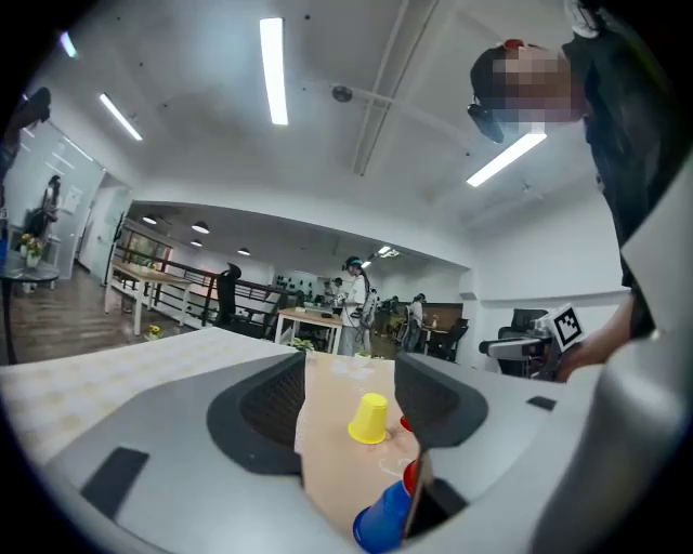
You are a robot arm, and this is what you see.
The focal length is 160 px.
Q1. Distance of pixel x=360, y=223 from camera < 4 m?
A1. Yep.

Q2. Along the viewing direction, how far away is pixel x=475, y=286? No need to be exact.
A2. 2.9 m.

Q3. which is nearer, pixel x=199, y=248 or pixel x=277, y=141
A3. Pixel x=277, y=141.

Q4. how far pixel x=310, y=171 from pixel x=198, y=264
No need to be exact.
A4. 4.8 m.

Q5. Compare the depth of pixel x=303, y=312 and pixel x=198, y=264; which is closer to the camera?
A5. Pixel x=303, y=312.

